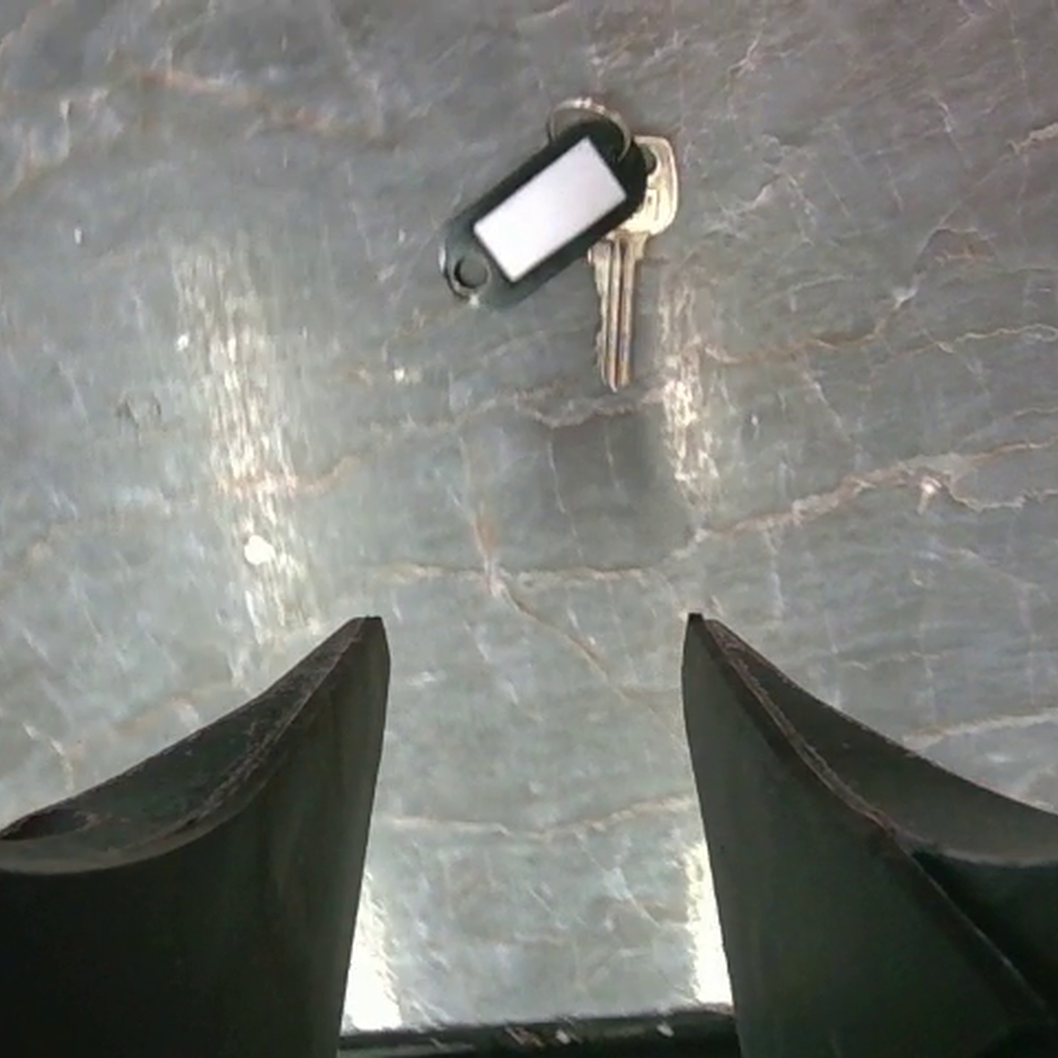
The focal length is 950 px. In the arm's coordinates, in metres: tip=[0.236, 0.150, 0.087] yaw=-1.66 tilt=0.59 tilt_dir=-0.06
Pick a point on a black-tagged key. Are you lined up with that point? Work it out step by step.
Black-tagged key: pixel (543, 210)
Spot straight below the gripper: (542, 510)
Error right in the image ≈ 0.000 m
Error up in the image ≈ 0.066 m
Image right, in the arm's axes = (cos(yaw), sin(yaw)) = (cos(-1.66), sin(-1.66)) = (-0.089, -0.996)
Image up, in the arm's axes = (-sin(yaw), cos(yaw)) = (0.996, -0.089)
Move = error right × image right + error up × image up = 0.000 × (-0.089, -0.996) + 0.066 × (0.996, -0.089) = (0.066, -0.006) m
New position = tip + move = (0.236, 0.150) + (0.066, -0.006) = (0.302, 0.144) m
Distance to move = √(0.066² + (-0.006)²) = 0.066 m
Lined up (within 0.02 m)? 0.066 ≥ 0.02, so no
